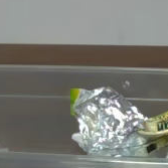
1. Depth to pixel (167, 141), please.
276 millimetres
2. Tell me the distance from the viewpoint to pixel (64, 144).
363 millimetres
3. How far away does pixel (99, 58) sit from the point where this was shot?
566 millimetres
4. How far off is pixel (80, 16) from whoever took this picture?
595 millimetres
5. Pick the nearer of pixel (109, 31) and pixel (68, 67).
Pixel (68, 67)
6. If I'm looking through this camera, how far away is pixel (103, 61)?
553 millimetres
7. Pixel (99, 58) from pixel (167, 141), distance?
307 millimetres
